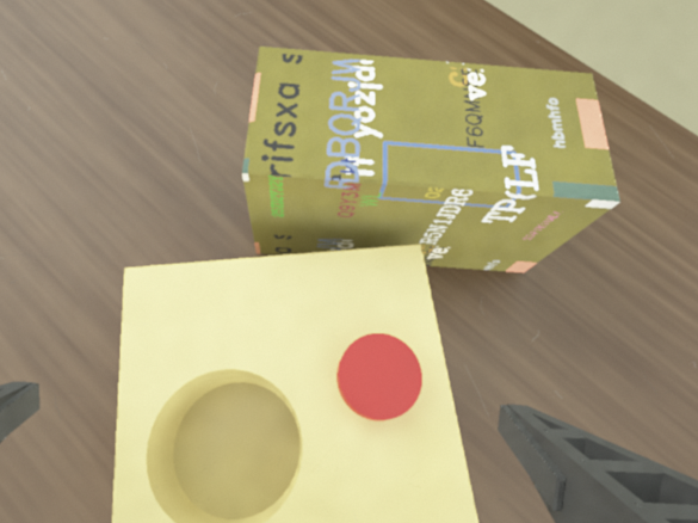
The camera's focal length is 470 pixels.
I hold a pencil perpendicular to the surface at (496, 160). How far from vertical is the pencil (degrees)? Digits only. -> 0
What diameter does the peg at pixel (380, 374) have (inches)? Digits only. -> 1.0
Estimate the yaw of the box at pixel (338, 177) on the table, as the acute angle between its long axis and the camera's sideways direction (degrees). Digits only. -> 2
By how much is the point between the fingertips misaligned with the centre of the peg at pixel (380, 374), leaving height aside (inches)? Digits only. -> 1.3
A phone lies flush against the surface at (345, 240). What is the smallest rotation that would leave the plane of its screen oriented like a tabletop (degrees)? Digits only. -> 90
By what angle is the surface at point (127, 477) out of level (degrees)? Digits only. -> 0
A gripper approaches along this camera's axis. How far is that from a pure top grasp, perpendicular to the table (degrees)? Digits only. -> 22
